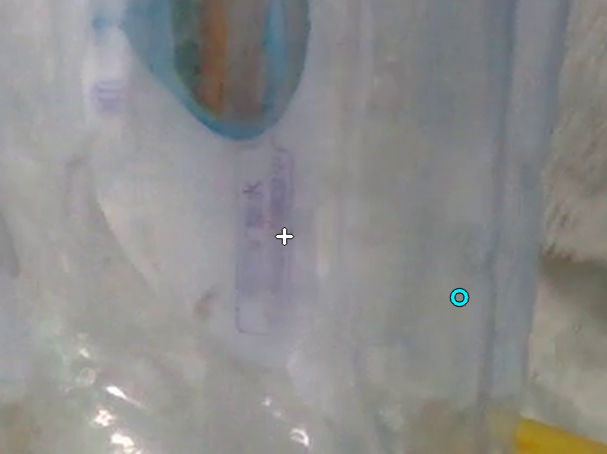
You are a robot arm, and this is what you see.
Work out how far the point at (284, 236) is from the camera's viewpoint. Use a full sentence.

The point at (284, 236) is at a depth of 126 mm.

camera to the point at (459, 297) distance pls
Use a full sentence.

The range from the camera to the point at (459, 297) is 121 mm.

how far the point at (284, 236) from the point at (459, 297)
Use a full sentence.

Between the point at (284, 236) and the point at (459, 297), the distance is 26 mm.

